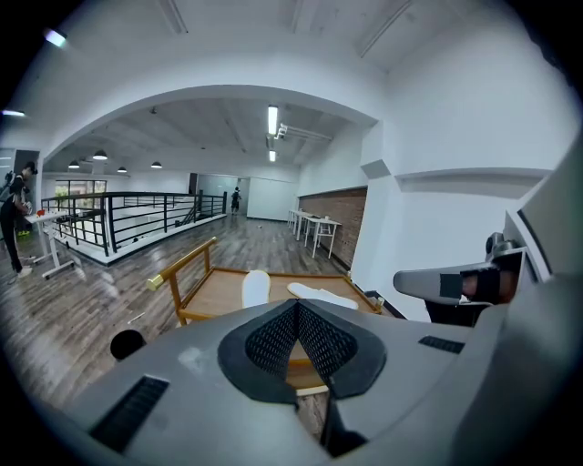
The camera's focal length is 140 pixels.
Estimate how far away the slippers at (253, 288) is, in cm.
49.7
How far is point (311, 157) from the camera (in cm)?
465.2
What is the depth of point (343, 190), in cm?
265.5
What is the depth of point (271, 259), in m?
2.35
